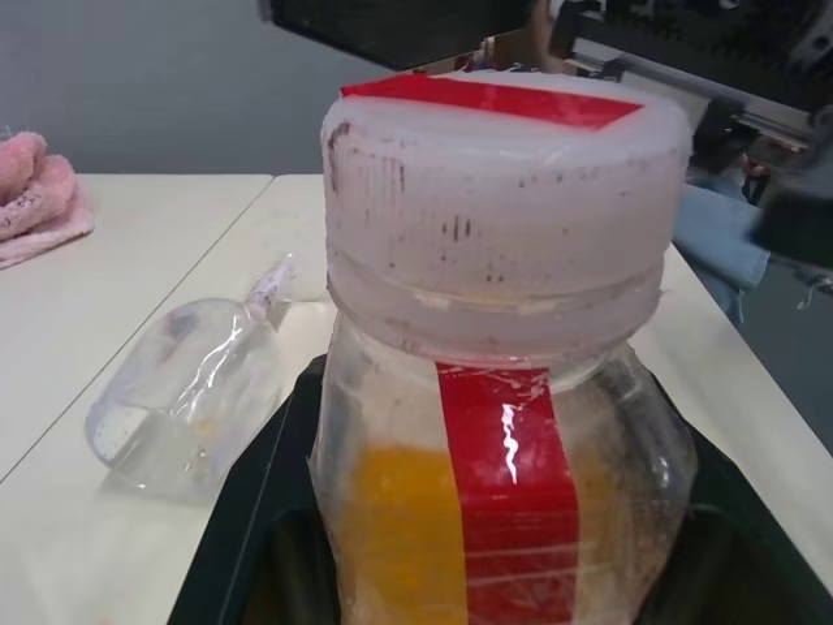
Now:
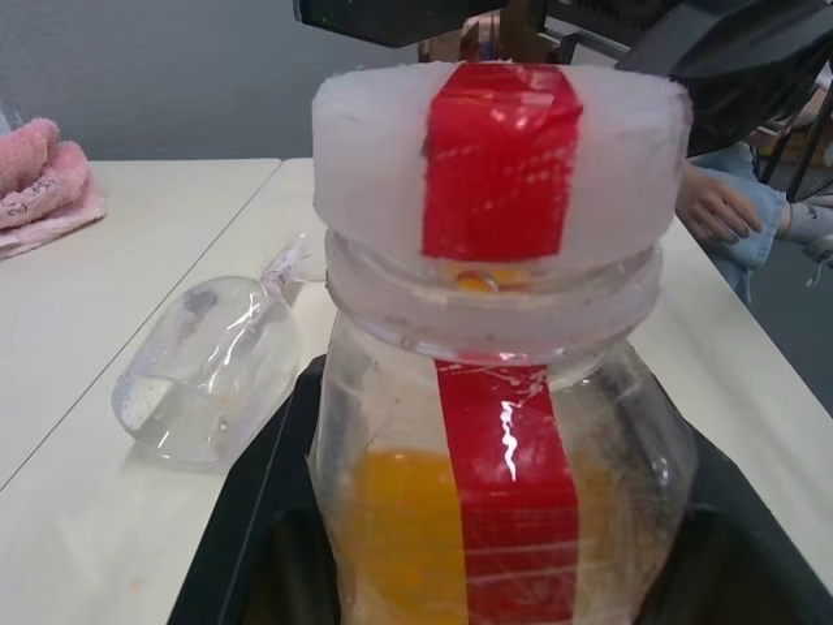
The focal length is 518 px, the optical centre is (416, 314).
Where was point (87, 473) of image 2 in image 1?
[58, 503]
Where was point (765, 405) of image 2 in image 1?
[756, 437]
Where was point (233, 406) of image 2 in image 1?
[212, 435]
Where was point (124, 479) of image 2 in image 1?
[96, 510]
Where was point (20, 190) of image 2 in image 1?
[3, 205]
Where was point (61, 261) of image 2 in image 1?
[44, 277]
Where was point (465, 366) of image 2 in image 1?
moved
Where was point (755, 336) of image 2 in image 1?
[745, 365]
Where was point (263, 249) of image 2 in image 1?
[250, 268]
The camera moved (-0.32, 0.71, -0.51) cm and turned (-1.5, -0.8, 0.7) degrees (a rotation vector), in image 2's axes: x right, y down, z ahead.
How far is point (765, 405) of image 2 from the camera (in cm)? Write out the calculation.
Same point in image 1: (756, 437)
Lens distortion: small
Corrected for the turn = (756, 437) rotated by (1.5, 0.8, -0.7) degrees = (766, 420)
Parallax in y = 420 - 405 = 15 px
Pixels from centre = 420 - 314 = 106 px
Depth = (focal length * move down - pixels from centre * move ahead) / parallax = (518 * 0.71 - 106 * (-0.51)) / 15 = (367.78 - (-54.06)) / 15 = 421.84 / 15 = 28.1 cm
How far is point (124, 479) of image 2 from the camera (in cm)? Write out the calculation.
Same point in image 1: (96, 510)
Lens distortion: small
Corrected for the turn = (96, 510) rotated by (1.5, 0.8, -0.7) degrees = (111, 497)
Parallax in y = 497 - 479 = 18 px
Pixels from centre = 497 - 314 = 183 px
Depth = (focal length * move down - pixels from centre * move ahead) / parallax = (518 * 0.71 - 183 * (-0.51)) / 18 = (367.78 - (-93.33)) / 18 = 461.11 / 18 = 25.6 cm
